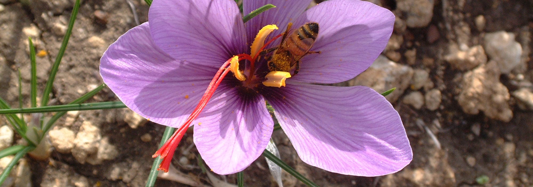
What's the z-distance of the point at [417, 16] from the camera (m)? About 0.178 m.
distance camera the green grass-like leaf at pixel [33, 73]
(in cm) I'd say 11.9 cm.
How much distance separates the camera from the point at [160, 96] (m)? Roughly 0.105 m.
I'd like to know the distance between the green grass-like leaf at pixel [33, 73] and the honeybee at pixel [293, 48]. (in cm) Roughly 6.3 cm.
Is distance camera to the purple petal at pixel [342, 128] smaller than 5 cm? No
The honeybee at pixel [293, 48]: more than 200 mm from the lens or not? No
